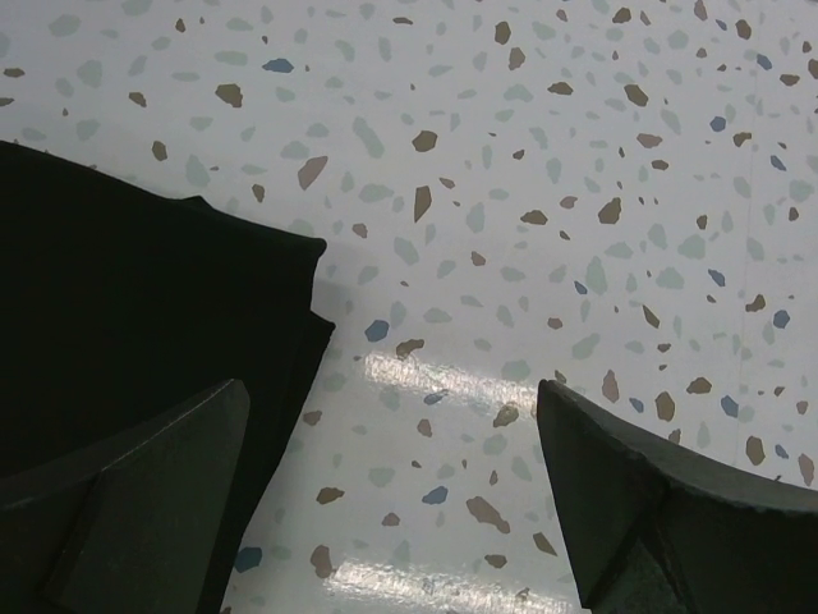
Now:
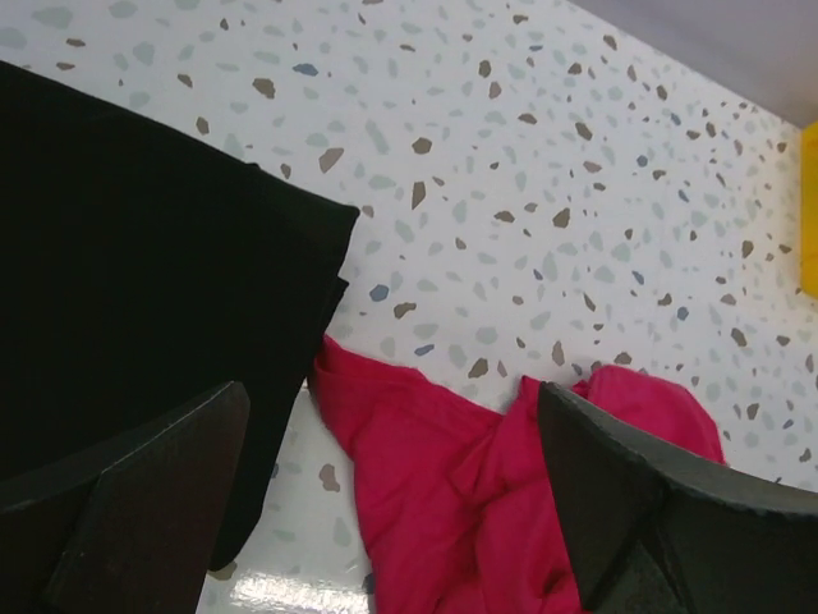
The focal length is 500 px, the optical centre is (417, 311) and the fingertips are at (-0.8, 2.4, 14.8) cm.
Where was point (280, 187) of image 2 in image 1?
[223, 223]
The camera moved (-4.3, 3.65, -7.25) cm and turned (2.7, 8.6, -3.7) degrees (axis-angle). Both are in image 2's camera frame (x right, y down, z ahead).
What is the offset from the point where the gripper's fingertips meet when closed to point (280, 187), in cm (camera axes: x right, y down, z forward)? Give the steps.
Match in image 1: (223, 223)
Lens distortion: small
Without the rotation = (223, 223) rotated by (-2.7, -8.6, 3.7) degrees = (139, 226)
Shift in x = 139 - 280 = -141 px
Pixels from centre = 139 - 417 = -278 px
Depth = (focal length × move right - pixels from centre × move ahead) / shift = (500 × (-4.3) - (-278) × (-7.25)) / (-141) = (-2150 - 2015.5) / (-141) = -4165.5 / (-141) = 29.5 cm
Right of the camera = (x - centre x) × depth / focal length = (280 - 417) × 29.5 / 500 = -8.1 cm
Down from the camera = (y - centre y) × depth / focal length = (187 - 311) × 29.5 / 500 = -7.3 cm
From the fingertips = (right, down, depth) - fingertips = (-8.1, -7.3, 29.5) - (-0.8, 2.4, 14.8) = (-7.3, -9.7, 14.7) cm
Between the fingers? no
